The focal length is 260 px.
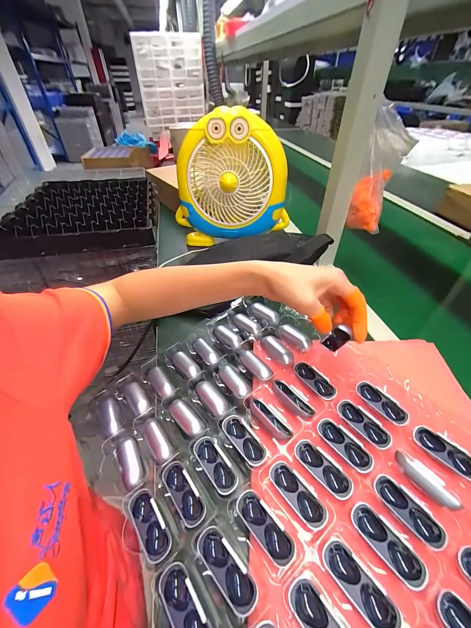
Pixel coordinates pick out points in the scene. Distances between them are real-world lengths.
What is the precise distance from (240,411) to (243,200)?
45.2 centimetres

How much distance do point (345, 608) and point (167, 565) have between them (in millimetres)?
142

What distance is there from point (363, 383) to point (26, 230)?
29.01 inches

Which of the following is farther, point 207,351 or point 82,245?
point 82,245

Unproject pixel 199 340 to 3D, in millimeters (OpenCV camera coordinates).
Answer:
(-55, 41, 395)

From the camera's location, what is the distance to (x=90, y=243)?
21.13 inches

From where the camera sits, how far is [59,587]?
172mm

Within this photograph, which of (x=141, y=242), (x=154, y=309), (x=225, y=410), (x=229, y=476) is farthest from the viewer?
(x=141, y=242)

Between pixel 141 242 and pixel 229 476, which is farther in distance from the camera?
pixel 141 242

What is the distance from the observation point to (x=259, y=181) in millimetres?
560

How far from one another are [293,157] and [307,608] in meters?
1.525

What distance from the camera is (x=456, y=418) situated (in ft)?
0.925

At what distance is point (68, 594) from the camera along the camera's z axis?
175 mm

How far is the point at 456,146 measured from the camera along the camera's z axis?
143.0cm

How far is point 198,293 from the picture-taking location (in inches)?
13.27

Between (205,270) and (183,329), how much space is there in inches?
7.66

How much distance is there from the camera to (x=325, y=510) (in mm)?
230

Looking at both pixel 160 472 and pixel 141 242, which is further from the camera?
pixel 141 242

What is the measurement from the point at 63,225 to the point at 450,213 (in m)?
1.072

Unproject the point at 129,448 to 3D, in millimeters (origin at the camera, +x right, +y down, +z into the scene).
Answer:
(-121, 153, 296)

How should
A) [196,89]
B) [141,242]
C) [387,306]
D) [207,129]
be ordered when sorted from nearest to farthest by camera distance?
[207,129] < [141,242] < [387,306] < [196,89]

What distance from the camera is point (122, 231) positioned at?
0.546m

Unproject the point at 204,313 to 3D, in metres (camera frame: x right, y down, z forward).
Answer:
(-0.055, -0.002, 0.460)
